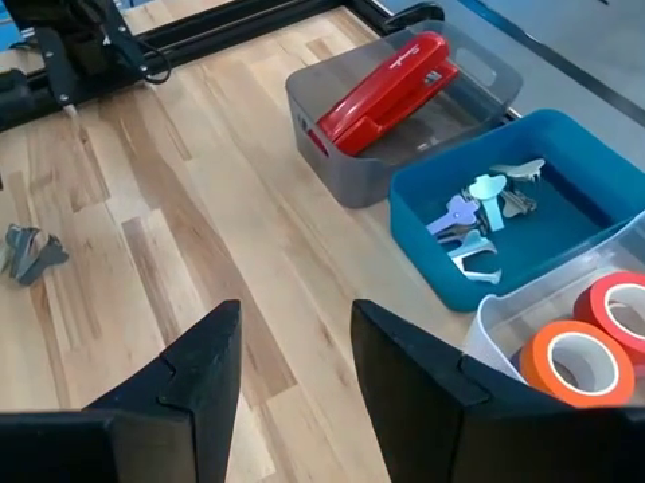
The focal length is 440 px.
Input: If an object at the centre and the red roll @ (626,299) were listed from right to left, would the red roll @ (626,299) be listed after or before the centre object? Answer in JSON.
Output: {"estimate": "before"}
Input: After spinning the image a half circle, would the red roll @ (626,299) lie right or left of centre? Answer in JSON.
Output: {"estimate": "left"}
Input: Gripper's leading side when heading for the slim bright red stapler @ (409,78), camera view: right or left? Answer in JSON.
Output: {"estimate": "right"}
